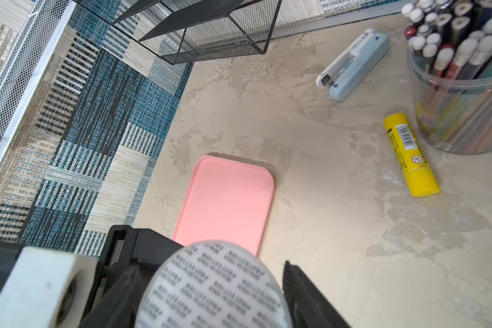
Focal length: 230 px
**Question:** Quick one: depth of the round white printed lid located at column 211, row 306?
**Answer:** Its depth is about 69 millimeters.

